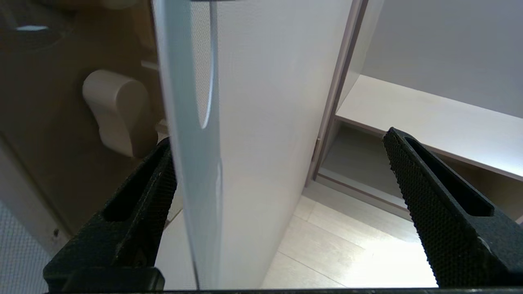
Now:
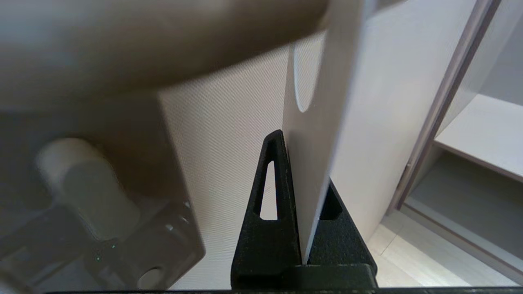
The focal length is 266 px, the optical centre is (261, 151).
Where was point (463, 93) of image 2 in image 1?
[351, 74]
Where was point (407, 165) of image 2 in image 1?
[318, 139]
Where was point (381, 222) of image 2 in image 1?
[302, 193]
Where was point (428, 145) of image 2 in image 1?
[331, 119]
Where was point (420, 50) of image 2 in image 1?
[322, 35]
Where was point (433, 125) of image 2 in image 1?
[333, 103]
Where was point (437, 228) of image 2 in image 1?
[345, 188]
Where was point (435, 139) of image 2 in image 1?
[336, 114]
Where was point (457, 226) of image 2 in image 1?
[359, 184]
